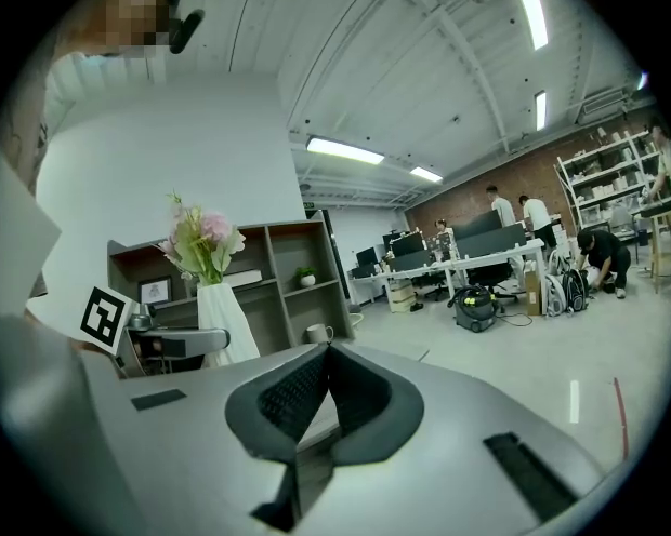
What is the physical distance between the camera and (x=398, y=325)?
2.394 metres

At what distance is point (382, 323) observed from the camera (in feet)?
8.824

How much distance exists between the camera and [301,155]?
85.03 inches

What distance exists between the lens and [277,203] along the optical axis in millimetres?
781

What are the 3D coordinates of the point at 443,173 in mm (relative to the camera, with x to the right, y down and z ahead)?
(2929, -2554, 3608)

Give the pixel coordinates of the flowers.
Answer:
[205,241]

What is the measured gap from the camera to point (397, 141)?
2.253m

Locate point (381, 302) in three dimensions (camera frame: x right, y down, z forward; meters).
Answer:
(1.194, 0.886, 4.124)

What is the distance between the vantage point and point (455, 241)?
1.857m

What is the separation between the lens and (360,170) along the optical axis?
294.1 cm

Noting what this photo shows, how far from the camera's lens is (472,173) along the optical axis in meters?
3.183

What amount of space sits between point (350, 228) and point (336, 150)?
2.567 meters

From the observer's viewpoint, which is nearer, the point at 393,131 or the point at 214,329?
the point at 214,329

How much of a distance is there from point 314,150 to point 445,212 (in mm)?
4287

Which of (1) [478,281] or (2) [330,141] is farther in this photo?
(1) [478,281]

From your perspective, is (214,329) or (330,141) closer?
(214,329)

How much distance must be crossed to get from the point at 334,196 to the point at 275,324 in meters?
3.753

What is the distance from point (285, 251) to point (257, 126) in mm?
862
